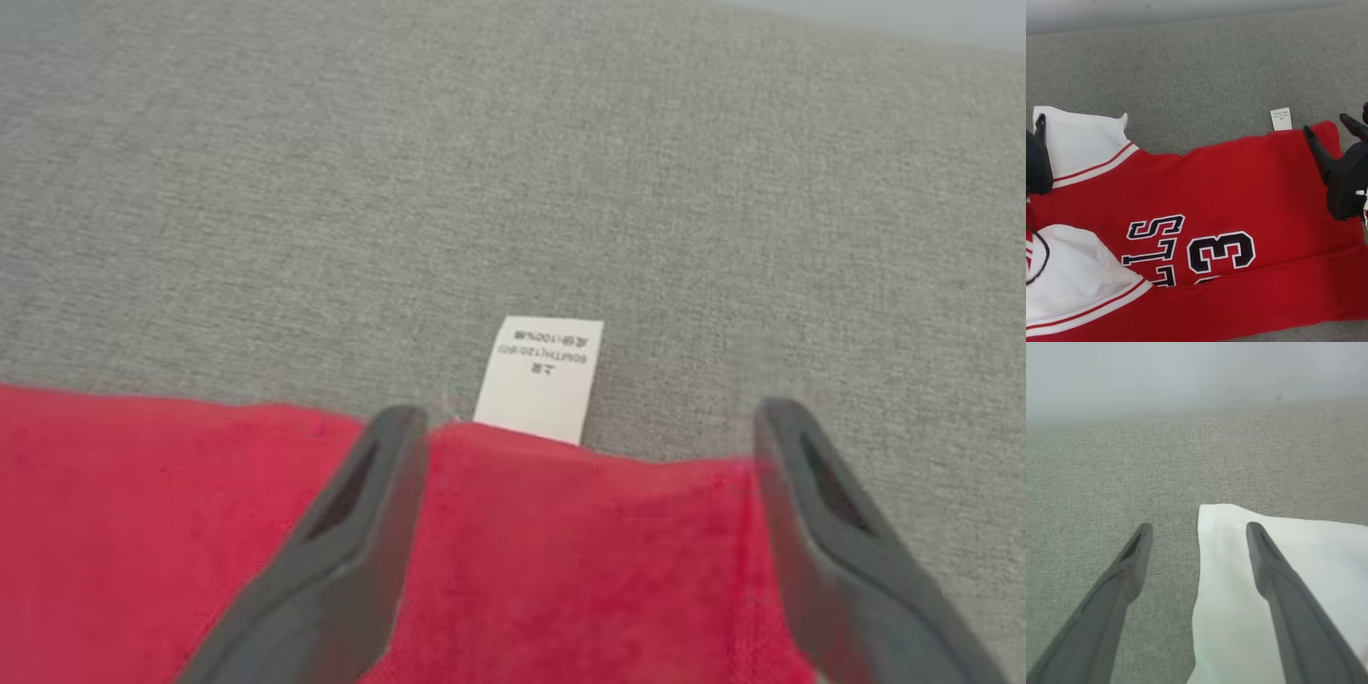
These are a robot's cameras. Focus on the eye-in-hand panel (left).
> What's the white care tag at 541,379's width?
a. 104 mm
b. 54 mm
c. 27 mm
c
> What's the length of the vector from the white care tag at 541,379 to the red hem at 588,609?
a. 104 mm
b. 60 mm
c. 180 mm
b
